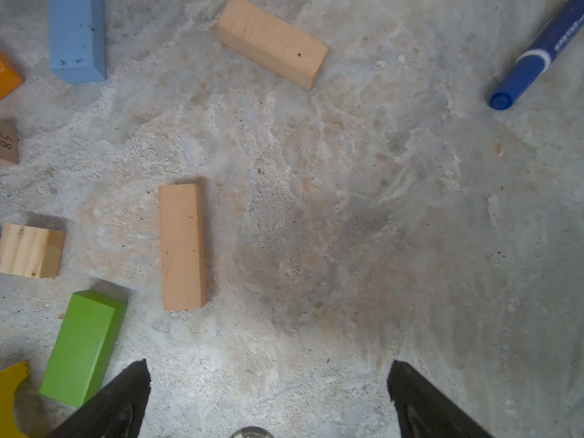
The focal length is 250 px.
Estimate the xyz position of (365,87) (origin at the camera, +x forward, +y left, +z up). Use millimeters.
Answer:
(195, -53, 90)

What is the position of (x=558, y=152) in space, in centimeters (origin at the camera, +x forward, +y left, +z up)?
(20.5, -19.3, 4.5)

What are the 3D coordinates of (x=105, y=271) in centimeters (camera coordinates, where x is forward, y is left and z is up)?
(15.6, 13.0, -3.4)

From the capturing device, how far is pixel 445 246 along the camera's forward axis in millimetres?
186

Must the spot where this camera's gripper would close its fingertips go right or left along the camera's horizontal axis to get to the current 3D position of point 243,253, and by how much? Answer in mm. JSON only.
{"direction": "left", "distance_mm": 24}

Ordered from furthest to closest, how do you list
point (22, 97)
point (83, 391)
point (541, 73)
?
point (541, 73)
point (22, 97)
point (83, 391)

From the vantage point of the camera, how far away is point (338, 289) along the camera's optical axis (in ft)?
0.567

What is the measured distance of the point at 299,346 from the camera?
0.541 feet

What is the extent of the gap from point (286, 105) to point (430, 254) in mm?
144

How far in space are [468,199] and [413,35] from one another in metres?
0.122

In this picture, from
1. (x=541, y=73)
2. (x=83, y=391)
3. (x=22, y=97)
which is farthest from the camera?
(x=541, y=73)

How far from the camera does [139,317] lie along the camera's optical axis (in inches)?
6.11

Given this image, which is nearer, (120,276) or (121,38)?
(120,276)

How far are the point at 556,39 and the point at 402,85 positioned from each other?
97 millimetres

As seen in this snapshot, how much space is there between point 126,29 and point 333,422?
0.301 m

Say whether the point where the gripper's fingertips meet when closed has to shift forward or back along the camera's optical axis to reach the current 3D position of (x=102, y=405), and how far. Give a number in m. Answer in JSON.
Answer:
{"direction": "back", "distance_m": 0.028}

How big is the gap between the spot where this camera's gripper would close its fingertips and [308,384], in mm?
90

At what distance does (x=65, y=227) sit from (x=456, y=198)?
279 millimetres

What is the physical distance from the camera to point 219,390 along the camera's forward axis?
0.509 ft

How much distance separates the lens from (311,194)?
179 millimetres

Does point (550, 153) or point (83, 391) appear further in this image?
point (550, 153)

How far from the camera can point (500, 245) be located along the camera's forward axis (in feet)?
0.628

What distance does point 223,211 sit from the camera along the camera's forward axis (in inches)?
6.69

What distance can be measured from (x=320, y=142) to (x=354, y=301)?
0.109 metres

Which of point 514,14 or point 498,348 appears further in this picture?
point 514,14

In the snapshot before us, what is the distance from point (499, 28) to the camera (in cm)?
21.3

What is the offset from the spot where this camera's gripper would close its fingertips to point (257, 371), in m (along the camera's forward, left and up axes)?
(0.070, 0.013, -0.040)
